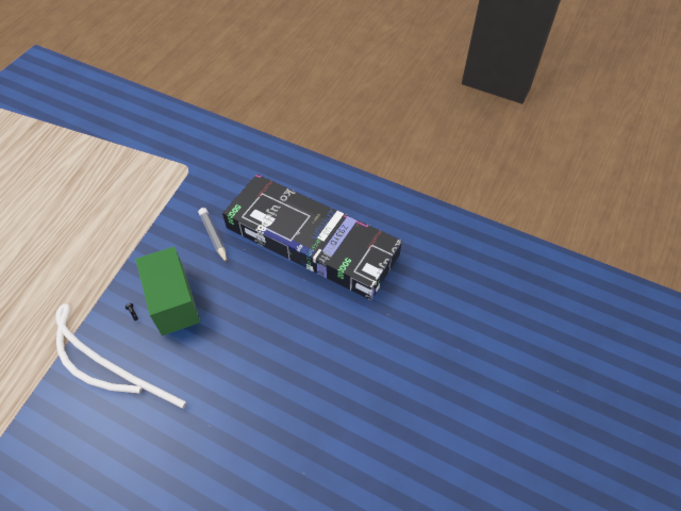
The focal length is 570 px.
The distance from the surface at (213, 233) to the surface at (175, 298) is 11.7 centimeters.
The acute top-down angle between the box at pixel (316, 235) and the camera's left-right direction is 30°.
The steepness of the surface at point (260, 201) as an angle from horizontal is 0°.
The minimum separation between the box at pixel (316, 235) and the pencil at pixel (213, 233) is 1.2 centimeters.
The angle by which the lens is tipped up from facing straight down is 34°.
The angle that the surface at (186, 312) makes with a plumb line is 0°.
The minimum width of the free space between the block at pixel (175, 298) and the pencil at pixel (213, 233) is 4.1 centimeters.
